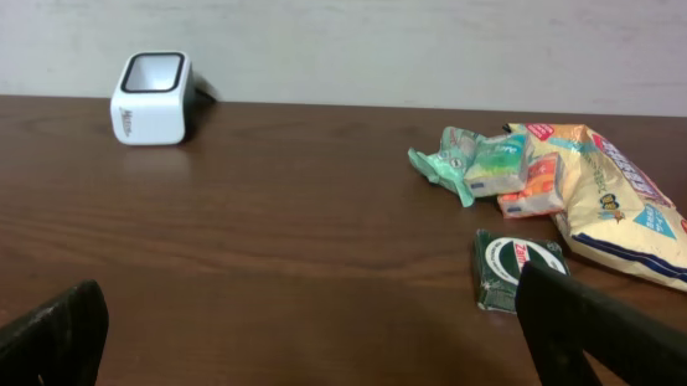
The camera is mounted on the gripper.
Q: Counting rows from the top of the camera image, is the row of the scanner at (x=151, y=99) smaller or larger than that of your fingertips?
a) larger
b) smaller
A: b
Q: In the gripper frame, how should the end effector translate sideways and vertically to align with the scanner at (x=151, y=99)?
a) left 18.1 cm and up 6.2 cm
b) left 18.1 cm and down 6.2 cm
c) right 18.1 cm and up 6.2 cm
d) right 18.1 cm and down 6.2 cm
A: b
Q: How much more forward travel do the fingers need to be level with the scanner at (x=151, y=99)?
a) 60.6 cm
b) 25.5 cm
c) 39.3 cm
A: c
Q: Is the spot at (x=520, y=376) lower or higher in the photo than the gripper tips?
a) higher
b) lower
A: b
